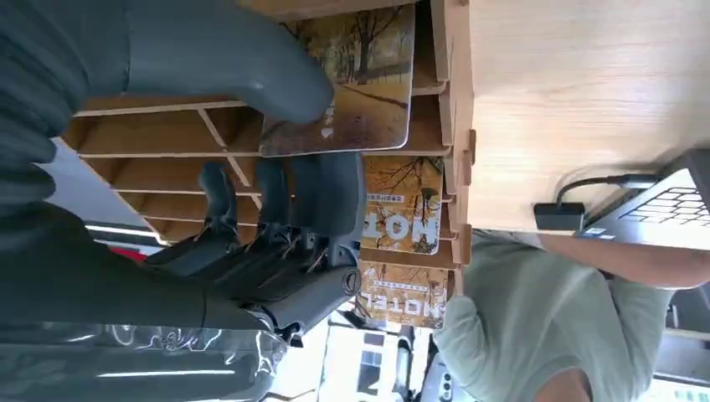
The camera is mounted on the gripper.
By my estimate, the surface at <591, 324> is 57.2 cm from the camera.
